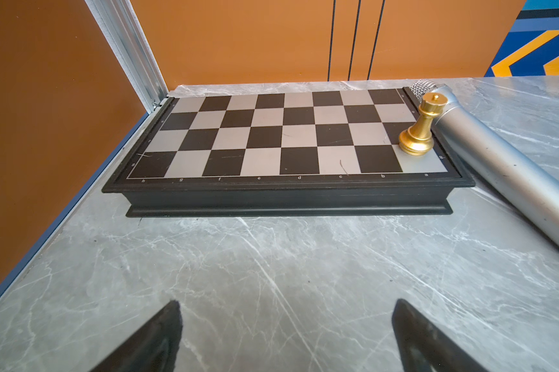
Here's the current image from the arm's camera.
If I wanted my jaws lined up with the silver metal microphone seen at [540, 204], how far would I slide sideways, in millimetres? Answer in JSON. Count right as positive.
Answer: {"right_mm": 206}
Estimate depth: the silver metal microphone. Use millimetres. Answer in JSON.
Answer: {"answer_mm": 174}
